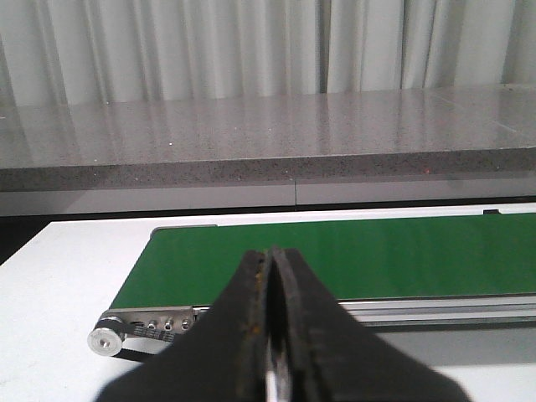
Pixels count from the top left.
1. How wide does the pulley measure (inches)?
1.1 inches
